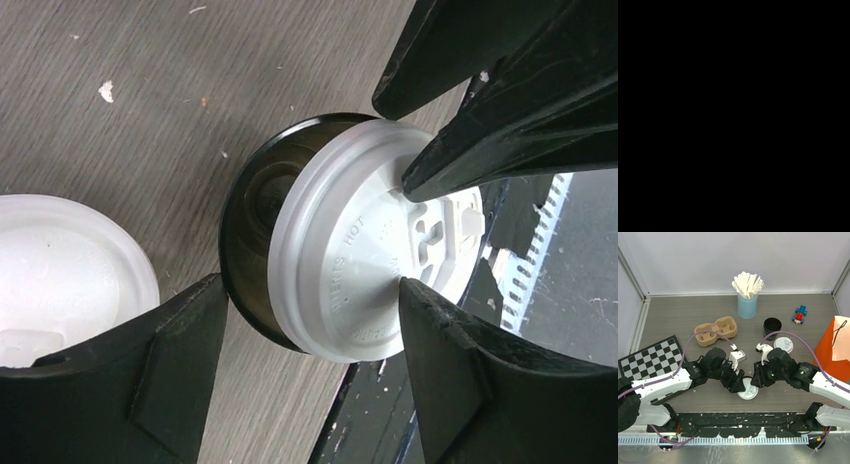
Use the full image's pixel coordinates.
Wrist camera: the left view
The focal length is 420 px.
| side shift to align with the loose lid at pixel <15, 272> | 4 inches left |
